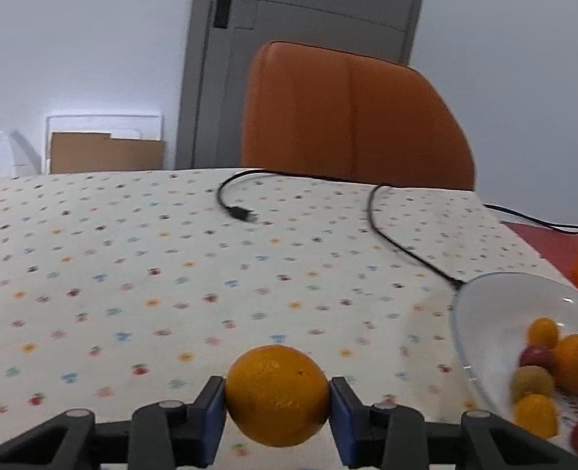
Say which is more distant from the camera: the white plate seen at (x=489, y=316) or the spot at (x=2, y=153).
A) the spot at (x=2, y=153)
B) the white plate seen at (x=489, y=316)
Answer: A
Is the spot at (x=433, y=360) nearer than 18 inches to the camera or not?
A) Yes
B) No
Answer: A
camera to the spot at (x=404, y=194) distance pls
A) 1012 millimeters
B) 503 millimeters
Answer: B
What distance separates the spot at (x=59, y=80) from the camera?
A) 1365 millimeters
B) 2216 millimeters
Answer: A
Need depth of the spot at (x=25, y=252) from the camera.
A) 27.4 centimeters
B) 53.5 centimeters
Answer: A
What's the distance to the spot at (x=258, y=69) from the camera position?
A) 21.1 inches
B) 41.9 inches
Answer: A
